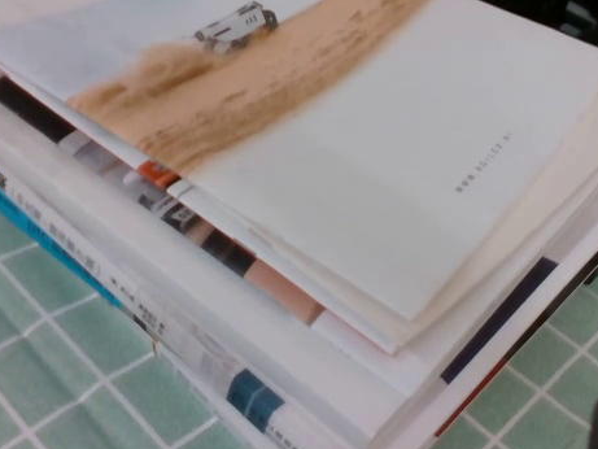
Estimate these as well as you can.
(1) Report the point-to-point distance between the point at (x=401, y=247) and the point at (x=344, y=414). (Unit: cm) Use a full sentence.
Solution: Taking depth into account, the point at (x=401, y=247) and the point at (x=344, y=414) are 6.8 cm apart.
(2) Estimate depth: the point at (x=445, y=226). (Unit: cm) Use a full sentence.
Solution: The distance from the camera to the point at (x=445, y=226) is 30.3 cm.
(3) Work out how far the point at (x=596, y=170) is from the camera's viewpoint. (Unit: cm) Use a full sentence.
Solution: Looking through the camera, the point at (x=596, y=170) is about 34.9 cm away.
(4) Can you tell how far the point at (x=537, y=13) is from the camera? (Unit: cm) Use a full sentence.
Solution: The image puts the point at (x=537, y=13) at a depth of 62.2 cm.
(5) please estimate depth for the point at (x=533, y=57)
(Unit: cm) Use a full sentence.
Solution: In this image, the depth of the point at (x=533, y=57) is roughly 38.4 cm.
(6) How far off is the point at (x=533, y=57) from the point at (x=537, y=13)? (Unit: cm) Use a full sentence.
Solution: Measured in 3D, the distance from the point at (x=537, y=13) to the point at (x=533, y=57) is 26.3 cm.
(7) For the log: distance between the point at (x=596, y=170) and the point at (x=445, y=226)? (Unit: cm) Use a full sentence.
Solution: The distance of the point at (x=596, y=170) from the point at (x=445, y=226) is about 9.2 cm.
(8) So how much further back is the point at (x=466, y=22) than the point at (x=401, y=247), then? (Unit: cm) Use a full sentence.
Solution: The depth gap between the point at (x=401, y=247) and the farther point at (x=466, y=22) is 10.9 cm.
